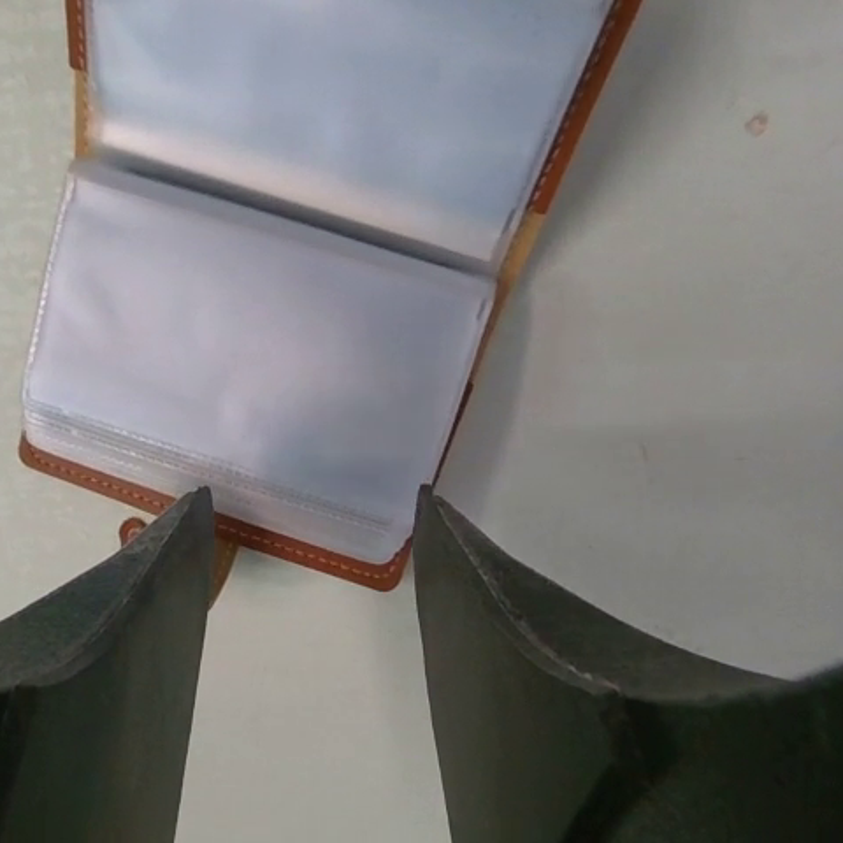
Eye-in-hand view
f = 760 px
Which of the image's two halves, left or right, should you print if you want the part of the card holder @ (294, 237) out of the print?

Right.

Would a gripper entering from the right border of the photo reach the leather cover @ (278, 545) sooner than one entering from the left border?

No.

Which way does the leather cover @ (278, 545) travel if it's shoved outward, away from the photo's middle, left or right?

Left.

